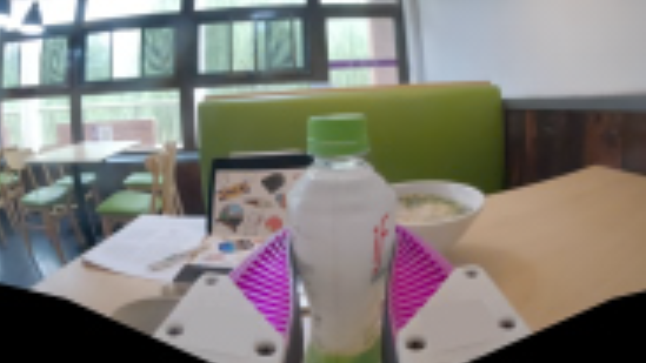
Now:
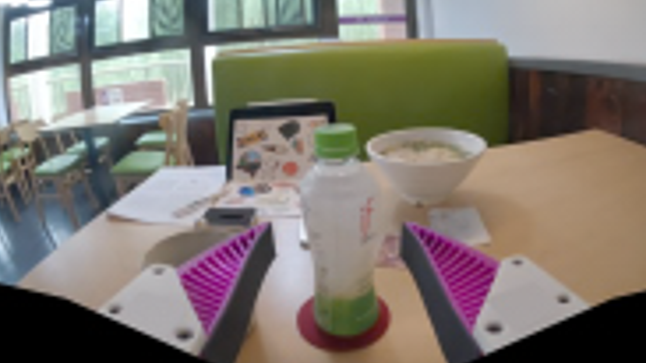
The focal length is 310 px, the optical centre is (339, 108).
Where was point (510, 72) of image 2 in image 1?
[504, 114]
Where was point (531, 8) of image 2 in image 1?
[524, 46]
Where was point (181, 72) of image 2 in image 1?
[171, 112]
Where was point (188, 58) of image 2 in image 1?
[178, 99]
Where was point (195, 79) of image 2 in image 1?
[185, 121]
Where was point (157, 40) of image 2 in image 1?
[147, 79]
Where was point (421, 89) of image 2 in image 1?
[413, 136]
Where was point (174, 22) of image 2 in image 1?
[164, 62]
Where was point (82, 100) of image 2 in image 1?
[72, 134]
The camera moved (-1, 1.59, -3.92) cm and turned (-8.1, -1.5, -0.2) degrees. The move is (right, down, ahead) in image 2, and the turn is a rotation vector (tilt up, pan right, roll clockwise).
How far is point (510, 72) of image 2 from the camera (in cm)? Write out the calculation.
Same point in image 1: (504, 114)
Lens distortion: too large to triangulate
Estimated depth: about 125.5 cm
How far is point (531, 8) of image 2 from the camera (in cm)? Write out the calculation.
Same point in image 1: (524, 46)
Lens distortion: too large to triangulate
Estimated depth: about 133.2 cm
